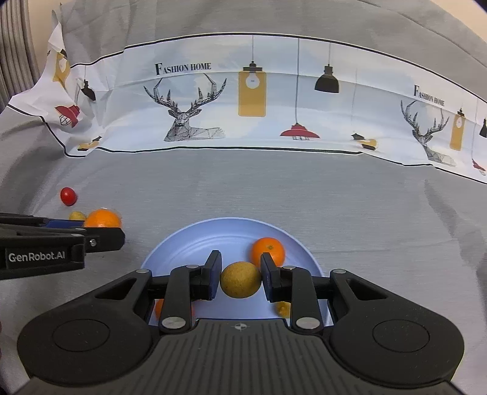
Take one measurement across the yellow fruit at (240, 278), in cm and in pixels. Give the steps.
Real span ≈ 2.1 cm
Edges: (240, 261), (240, 298)
Apparent span = 298 - 261 = 37 px
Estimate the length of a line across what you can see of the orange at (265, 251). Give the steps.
Real span ≈ 3.7 cm
Edges: (251, 252), (284, 251)
Apparent span = √((284 - 251)² + (252 - 251)²) = 33 px
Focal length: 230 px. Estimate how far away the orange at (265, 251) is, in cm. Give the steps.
Depth = focal length × real span / apparent span = 230 × 3.7 / 33 = 25.8 cm
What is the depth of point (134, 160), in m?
0.398
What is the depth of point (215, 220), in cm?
27.3
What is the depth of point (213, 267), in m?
0.112
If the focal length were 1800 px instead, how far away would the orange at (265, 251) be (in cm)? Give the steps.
Depth = focal length × real span / apparent span = 1800 × 3.7 / 33 = 201.8 cm
